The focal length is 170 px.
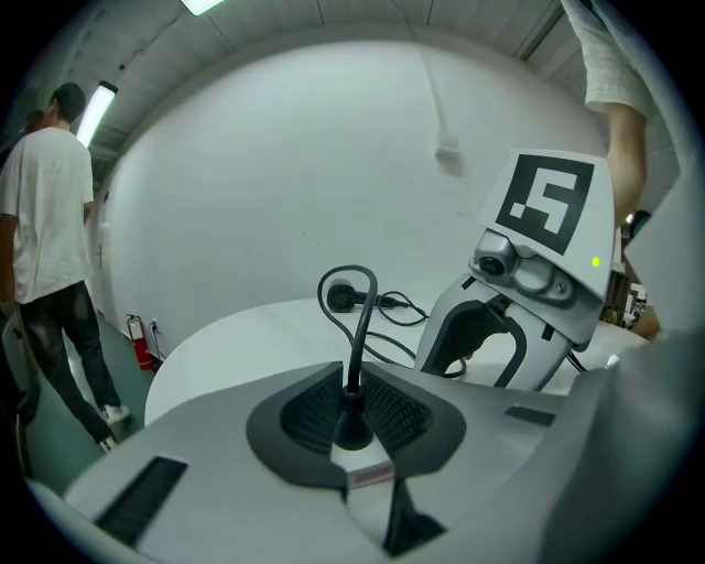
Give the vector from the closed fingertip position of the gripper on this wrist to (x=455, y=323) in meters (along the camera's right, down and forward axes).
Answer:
(0.080, -0.017, 0.018)

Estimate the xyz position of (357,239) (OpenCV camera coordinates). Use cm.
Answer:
(1.7, -14.5, 56.5)

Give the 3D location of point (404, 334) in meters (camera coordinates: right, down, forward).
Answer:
(0.103, 0.105, 0.312)

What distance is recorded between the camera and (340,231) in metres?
0.566

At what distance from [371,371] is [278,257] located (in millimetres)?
603

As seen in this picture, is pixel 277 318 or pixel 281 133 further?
pixel 281 133

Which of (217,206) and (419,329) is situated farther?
(217,206)

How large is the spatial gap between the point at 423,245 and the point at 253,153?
2.607 feet

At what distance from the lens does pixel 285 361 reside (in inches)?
8.37

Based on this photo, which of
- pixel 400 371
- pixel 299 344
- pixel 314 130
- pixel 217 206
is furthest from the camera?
pixel 217 206

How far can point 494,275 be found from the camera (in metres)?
0.097

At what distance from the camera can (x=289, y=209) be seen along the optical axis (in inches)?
22.47

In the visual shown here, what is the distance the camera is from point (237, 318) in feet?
1.060

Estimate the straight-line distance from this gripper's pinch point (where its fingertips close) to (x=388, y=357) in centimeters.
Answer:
16.5

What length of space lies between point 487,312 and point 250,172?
33.60 inches

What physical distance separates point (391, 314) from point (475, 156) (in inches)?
27.56

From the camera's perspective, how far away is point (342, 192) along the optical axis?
0.546 m

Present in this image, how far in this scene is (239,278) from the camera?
62.5 cm

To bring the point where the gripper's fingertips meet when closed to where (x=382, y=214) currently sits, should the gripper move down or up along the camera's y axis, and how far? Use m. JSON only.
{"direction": "up", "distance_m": 0.286}

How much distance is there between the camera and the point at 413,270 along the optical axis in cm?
56.3

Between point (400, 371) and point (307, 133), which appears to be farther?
point (307, 133)

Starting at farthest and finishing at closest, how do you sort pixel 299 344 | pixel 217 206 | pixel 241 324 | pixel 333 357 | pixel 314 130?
pixel 217 206, pixel 314 130, pixel 241 324, pixel 299 344, pixel 333 357

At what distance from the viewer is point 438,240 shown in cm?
54.1

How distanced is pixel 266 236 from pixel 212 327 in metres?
0.430

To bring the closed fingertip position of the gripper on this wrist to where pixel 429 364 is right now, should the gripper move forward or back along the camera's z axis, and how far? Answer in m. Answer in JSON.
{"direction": "forward", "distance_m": 0.020}

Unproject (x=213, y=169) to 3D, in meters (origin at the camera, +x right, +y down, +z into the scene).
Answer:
(-0.677, -0.547, 0.572)

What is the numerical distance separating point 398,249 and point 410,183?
24.4cm
